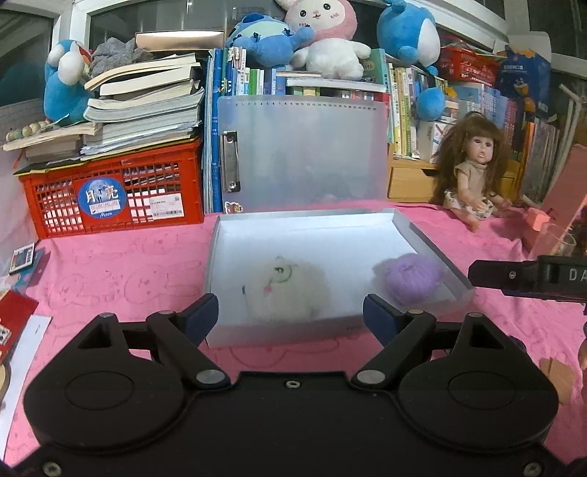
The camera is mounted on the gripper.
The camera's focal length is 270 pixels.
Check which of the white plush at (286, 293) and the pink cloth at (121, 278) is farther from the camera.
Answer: The pink cloth.
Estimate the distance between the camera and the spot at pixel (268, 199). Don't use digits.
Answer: Forty-eight centimetres.
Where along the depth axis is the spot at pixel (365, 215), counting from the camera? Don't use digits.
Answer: Forty-five centimetres.
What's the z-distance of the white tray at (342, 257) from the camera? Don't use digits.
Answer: Thirty-eight centimetres.
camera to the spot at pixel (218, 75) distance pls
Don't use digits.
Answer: Thirty-eight centimetres.
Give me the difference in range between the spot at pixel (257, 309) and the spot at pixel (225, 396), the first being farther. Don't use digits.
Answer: Nineteen centimetres.
